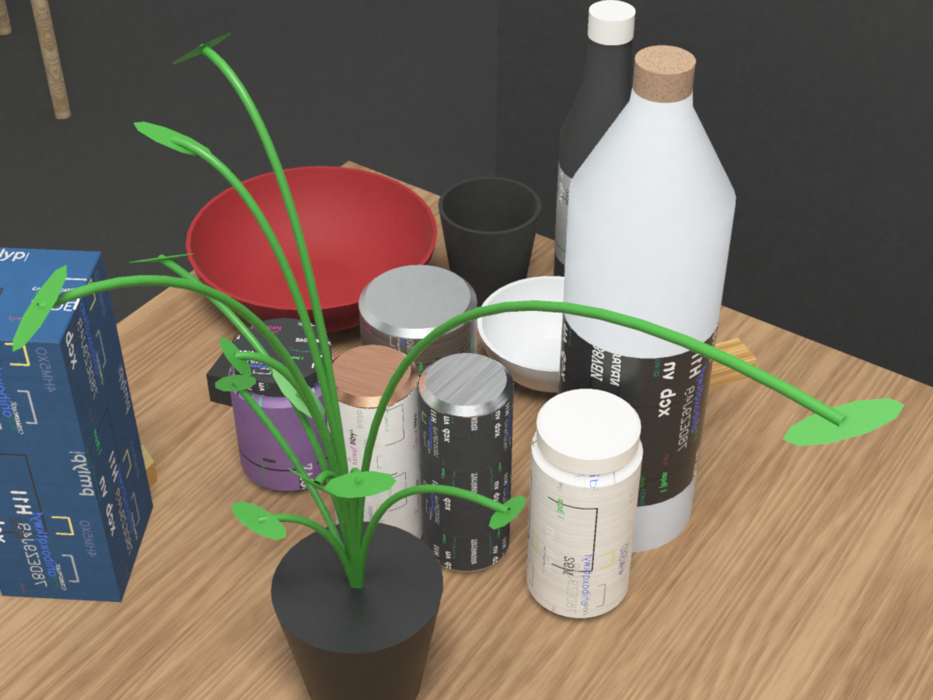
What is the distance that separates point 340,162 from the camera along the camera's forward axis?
244.3cm

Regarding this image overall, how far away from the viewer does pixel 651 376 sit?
77.1cm

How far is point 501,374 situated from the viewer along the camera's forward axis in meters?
0.785

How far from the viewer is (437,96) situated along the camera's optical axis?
2.618 m

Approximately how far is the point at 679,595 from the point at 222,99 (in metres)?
1.965

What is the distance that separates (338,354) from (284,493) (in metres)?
0.141

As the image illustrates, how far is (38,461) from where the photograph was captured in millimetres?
760

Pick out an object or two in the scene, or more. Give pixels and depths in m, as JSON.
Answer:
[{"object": "can", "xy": [466, 457], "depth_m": 0.784}, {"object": "bowl", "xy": [337, 231], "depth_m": 1.101}]

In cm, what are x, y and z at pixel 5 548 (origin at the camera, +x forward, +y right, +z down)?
(80.8, -26.5, 11.4)

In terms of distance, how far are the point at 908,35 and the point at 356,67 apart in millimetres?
1710

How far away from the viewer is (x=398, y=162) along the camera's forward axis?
2.441 metres

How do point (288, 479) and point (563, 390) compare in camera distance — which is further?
point (288, 479)

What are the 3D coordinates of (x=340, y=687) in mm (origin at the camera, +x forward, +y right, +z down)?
(730, -66, 175)

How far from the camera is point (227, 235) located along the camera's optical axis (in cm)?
107.0

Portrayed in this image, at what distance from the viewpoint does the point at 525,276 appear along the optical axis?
3.418 ft

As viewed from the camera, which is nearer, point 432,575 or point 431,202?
point 432,575

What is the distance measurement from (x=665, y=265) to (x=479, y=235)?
281 mm

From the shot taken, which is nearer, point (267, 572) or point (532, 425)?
point (267, 572)
